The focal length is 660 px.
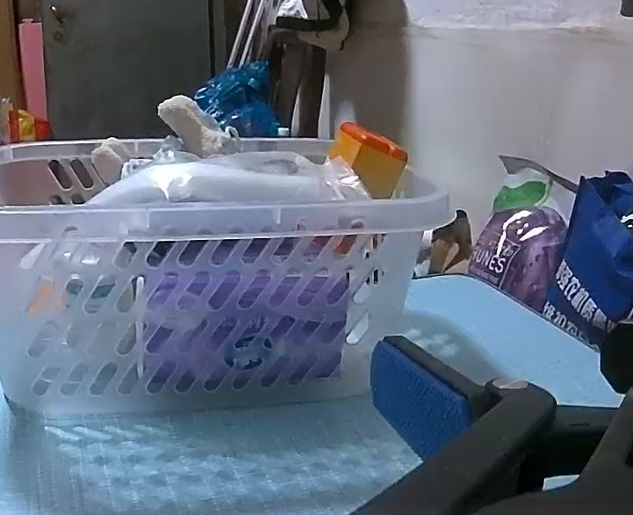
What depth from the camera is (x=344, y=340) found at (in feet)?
1.262

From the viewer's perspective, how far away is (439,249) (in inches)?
51.84

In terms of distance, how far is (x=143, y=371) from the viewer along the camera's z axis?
1.167 feet

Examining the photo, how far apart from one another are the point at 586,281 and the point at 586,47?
38.8cm

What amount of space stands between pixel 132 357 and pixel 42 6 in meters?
2.567

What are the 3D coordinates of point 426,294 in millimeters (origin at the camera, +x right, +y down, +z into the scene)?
(96, 33, 566)

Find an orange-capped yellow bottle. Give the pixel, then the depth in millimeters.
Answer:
(367, 155), 407 millimeters

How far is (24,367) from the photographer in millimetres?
336

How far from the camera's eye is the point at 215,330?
35.6 cm

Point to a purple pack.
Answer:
(248, 327)

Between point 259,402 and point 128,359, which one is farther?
point 259,402

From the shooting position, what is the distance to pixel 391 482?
0.329 m

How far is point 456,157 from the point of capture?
134.2 cm

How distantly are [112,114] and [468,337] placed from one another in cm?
252.7

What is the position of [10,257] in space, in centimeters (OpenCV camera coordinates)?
(-15.2, 0.2, 30.3)

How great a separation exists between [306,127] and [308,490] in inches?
64.09

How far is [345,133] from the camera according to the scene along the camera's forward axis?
427 millimetres

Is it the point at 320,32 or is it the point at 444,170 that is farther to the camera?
the point at 320,32

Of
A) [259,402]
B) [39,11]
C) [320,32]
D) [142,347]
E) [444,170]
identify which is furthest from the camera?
[39,11]

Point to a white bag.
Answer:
(213, 182)
